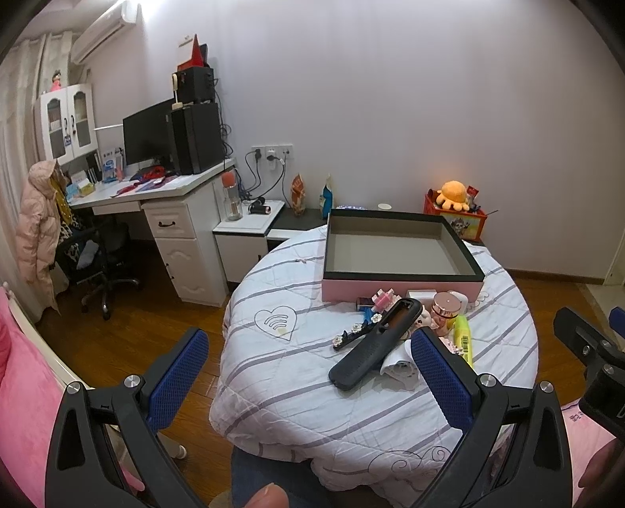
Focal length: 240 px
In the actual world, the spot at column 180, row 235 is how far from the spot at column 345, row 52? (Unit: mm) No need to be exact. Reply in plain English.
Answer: 1274 mm
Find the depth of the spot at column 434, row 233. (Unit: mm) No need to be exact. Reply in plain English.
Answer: Looks like 545 mm.
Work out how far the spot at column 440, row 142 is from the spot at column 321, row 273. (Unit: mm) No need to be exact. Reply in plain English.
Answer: My estimate is 1169 mm.
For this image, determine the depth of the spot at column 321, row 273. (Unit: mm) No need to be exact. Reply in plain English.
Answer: 454 mm, roughly.
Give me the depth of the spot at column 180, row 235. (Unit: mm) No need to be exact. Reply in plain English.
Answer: I'd say 1071 mm.
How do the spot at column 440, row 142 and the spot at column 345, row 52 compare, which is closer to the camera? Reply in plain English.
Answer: It's the spot at column 345, row 52.
